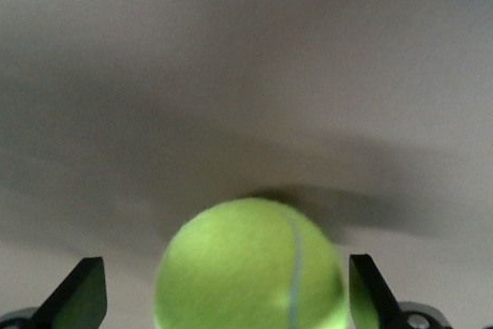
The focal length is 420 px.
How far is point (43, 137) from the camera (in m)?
0.168
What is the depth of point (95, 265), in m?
0.141
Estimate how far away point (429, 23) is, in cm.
11.6
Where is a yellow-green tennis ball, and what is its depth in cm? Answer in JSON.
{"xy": [249, 296], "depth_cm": 12.1}
